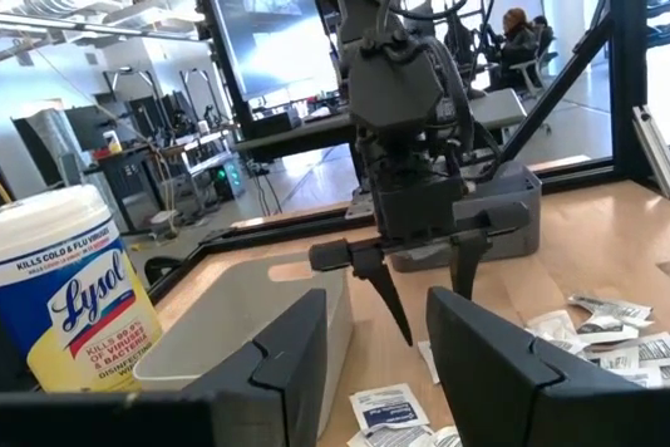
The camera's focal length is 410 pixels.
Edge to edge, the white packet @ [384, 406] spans 2 inches.
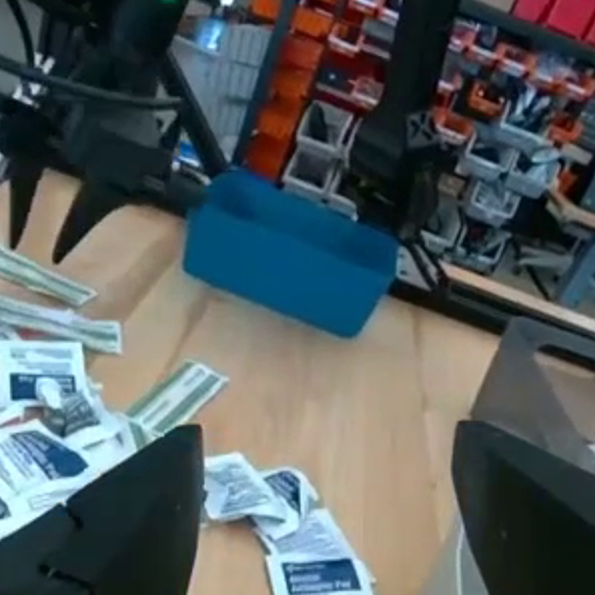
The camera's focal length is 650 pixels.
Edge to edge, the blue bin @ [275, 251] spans 7 inches.
